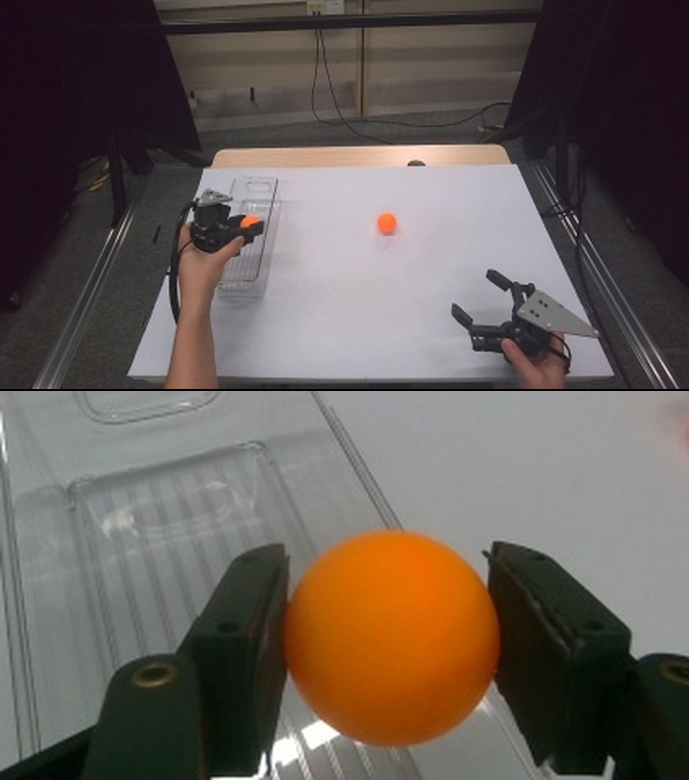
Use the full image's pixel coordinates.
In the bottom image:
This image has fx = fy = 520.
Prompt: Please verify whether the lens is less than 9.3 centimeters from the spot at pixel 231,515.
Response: no

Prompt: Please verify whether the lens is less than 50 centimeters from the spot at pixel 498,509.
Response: yes

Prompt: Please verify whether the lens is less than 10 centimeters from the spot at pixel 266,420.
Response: no

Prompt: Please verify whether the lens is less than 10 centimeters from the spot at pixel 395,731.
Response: yes

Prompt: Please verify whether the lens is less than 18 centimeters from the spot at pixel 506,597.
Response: yes

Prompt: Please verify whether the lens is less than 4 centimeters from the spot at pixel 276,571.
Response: no

